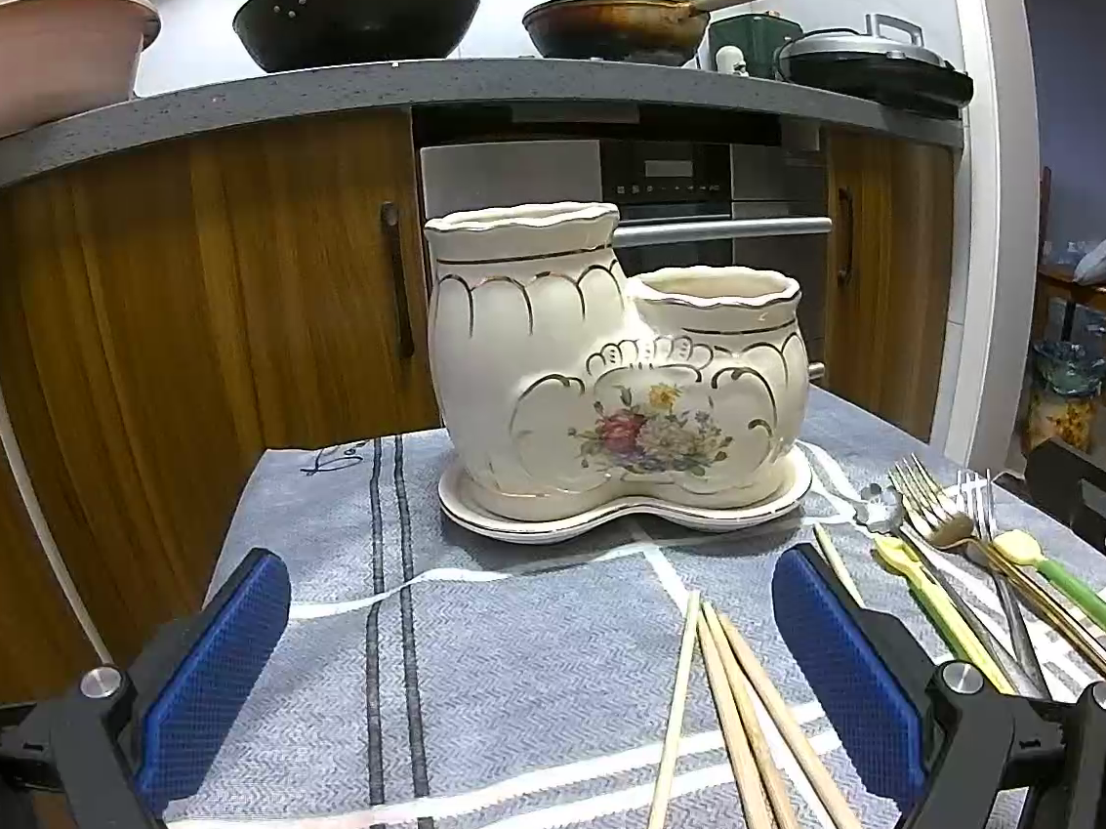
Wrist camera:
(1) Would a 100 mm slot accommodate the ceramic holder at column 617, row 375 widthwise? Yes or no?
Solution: No
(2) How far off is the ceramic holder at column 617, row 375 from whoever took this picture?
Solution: It's roughly 244 mm from the lens.
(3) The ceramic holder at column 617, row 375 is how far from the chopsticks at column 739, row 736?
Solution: My estimate is 147 mm.
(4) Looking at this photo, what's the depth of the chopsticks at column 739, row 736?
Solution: Estimated at 165 mm.
